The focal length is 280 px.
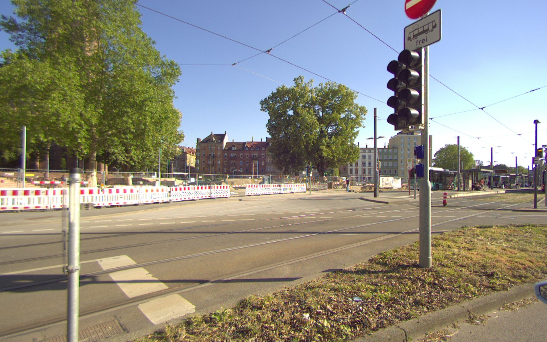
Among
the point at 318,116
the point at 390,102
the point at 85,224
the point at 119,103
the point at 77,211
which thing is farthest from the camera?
the point at 318,116

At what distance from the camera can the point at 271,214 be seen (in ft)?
36.9

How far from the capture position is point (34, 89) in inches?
865

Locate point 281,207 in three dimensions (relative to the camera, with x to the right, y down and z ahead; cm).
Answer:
(30, 165, 1408)

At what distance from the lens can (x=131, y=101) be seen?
25.6 metres

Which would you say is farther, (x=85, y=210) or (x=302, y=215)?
(x=85, y=210)

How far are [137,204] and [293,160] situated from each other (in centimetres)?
3992

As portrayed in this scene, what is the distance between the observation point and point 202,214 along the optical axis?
11515 millimetres

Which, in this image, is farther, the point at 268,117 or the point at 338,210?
the point at 268,117

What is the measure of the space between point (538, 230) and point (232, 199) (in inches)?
698

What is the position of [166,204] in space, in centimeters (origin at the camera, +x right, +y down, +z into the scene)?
(-613, 168, 1580)

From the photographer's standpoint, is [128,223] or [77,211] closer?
[128,223]

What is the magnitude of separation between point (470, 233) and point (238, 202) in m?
12.9

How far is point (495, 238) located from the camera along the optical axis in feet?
20.4

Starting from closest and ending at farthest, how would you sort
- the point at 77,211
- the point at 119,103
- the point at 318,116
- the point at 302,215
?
the point at 302,215 → the point at 77,211 → the point at 119,103 → the point at 318,116

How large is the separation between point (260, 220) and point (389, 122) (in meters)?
6.11

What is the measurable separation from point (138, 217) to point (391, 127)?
31.9ft

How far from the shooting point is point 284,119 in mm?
51314

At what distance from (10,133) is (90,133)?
18.0 ft

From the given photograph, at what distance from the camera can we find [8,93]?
72.4ft

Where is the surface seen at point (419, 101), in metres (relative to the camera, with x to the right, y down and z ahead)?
(2.06, -0.99, 4.02)

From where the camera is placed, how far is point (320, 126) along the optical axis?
58.2 meters

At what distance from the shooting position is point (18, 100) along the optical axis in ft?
73.7
